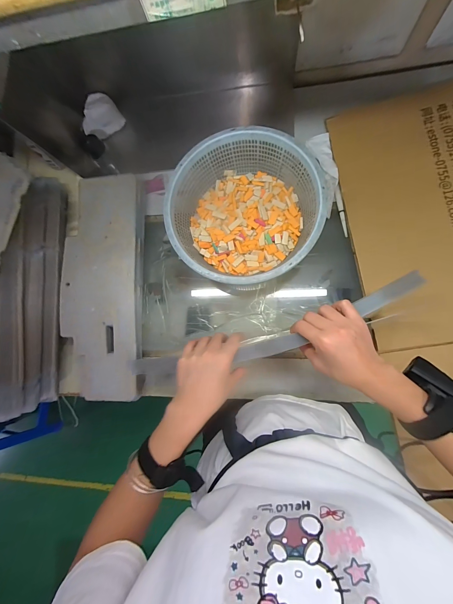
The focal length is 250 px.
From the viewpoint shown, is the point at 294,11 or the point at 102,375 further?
the point at 102,375

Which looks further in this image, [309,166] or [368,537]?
[309,166]

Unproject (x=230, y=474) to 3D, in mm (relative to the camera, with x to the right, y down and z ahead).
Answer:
(4, 209, 300)

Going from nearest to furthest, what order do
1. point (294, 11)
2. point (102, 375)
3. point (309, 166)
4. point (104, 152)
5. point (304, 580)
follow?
point (304, 580), point (294, 11), point (309, 166), point (102, 375), point (104, 152)

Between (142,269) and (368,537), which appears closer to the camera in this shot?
(368,537)

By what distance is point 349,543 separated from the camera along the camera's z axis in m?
0.165

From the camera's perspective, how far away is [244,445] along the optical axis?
1.087 feet

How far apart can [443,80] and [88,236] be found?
71.2cm

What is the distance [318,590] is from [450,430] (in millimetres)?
204

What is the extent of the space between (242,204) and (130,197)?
219 millimetres

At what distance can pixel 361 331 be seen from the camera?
29.5 centimetres

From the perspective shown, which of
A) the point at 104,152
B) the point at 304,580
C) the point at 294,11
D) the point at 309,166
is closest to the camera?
the point at 304,580

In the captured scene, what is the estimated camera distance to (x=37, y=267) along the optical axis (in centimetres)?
47.2

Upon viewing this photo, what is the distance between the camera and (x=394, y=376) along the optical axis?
0.290m

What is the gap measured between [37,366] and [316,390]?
51.5 cm

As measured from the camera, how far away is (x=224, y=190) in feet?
1.602

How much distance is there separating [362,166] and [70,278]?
0.680 meters

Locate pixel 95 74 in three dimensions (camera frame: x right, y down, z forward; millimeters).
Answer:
(-259, -449, 488)

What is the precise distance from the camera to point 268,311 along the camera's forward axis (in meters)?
0.479

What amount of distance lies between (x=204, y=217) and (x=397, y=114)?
1.463 ft

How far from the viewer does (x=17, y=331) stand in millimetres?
428

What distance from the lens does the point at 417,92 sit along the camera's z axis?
47.0 cm

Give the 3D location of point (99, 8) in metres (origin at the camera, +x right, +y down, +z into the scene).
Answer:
(-0.091, -0.211, 0.177)
